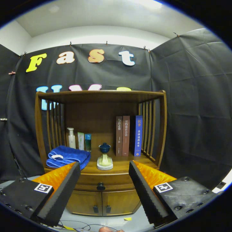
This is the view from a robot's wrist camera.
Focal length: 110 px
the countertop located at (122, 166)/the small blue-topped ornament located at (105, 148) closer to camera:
The countertop.
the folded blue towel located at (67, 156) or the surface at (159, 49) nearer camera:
The folded blue towel located at (67, 156).
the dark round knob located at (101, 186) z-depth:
34.8 cm.
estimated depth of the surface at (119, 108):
73.9 cm.
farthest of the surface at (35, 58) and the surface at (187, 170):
The surface at (35, 58).
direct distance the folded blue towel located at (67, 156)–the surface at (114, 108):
47.4 cm.
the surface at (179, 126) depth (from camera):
84.3 cm.
